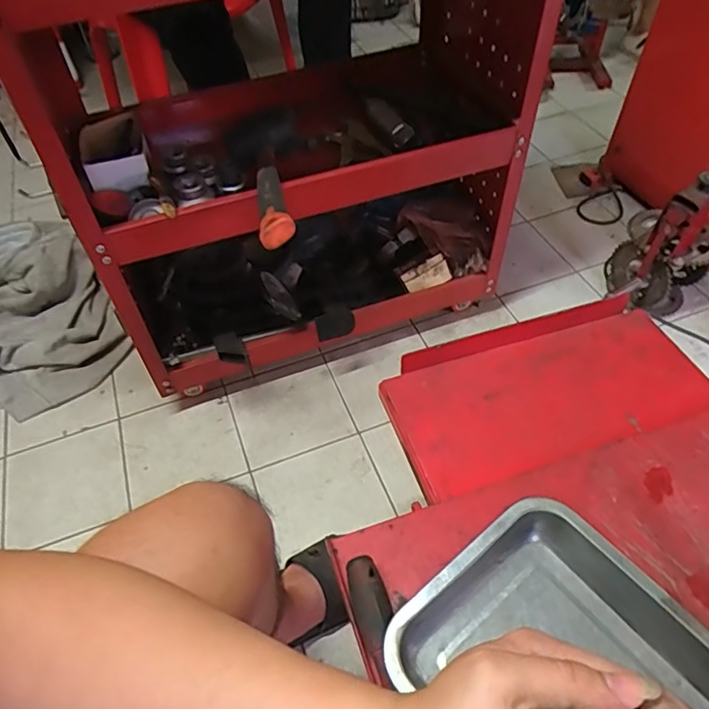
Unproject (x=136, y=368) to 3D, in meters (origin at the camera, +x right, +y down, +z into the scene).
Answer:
(-0.433, 0.028, 1.094)

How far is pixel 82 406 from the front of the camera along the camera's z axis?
1051 mm

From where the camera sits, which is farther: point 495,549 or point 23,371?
point 23,371

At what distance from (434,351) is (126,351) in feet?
2.266

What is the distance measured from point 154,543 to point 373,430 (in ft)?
2.248

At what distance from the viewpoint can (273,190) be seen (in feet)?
2.337

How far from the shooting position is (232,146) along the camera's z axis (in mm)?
860

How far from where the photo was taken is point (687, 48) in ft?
3.704

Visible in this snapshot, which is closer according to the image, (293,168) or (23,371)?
(293,168)

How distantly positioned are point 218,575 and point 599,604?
1.112 ft

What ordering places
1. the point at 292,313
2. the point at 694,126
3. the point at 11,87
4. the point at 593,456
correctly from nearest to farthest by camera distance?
the point at 593,456, the point at 11,87, the point at 292,313, the point at 694,126

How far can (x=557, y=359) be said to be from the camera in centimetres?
66.7

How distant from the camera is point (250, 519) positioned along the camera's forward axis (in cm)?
38.1

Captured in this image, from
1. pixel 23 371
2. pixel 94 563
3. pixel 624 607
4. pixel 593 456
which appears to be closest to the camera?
pixel 94 563

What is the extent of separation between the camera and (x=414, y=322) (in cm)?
112.7

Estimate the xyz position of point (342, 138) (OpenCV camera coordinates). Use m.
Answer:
(-0.020, -0.363, 0.927)

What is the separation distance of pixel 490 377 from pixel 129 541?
0.437m

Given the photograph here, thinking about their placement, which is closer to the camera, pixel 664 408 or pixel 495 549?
pixel 495 549

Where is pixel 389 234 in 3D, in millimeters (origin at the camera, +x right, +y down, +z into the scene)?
(71, -242, 1112)

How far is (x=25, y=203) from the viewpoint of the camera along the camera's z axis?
4.603 ft

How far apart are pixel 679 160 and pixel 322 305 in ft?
2.894

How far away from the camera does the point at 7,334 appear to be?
1095 mm

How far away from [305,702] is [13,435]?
98.6 cm
